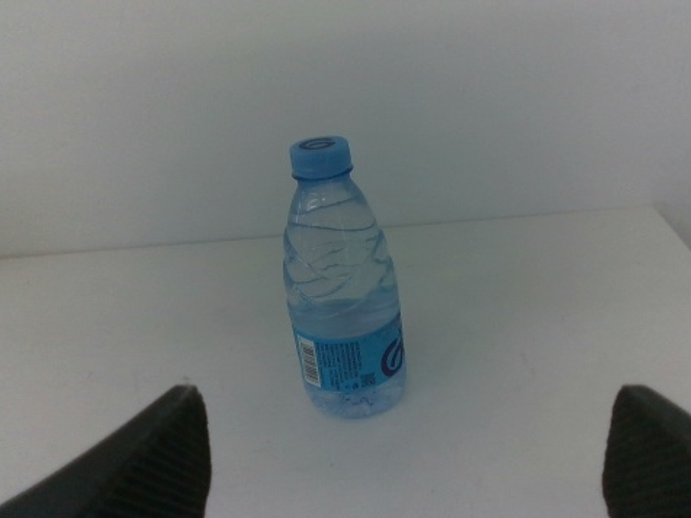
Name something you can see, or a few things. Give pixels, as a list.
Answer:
- water bottle (341, 282)

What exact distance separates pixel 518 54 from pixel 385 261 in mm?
295

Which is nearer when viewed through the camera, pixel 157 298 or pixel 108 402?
pixel 108 402

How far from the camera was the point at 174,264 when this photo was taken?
63.1 cm

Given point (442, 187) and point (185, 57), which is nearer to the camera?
point (185, 57)

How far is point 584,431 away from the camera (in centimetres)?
35.7

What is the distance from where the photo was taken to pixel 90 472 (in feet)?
0.283

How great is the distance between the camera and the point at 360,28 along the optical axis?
56.7cm

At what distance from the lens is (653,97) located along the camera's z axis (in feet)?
1.889

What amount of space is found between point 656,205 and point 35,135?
0.596 meters

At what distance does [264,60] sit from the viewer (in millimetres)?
586

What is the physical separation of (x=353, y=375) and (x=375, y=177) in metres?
0.301

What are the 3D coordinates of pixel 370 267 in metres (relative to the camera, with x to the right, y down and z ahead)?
(0.014, 0.005, 0.359)

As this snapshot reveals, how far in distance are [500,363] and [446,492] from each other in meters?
0.117

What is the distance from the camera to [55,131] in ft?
2.073

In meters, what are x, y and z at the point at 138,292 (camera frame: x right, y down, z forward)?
(-0.183, 0.030, 0.586)

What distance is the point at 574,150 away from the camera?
60.4cm

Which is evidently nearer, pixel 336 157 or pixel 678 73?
pixel 336 157
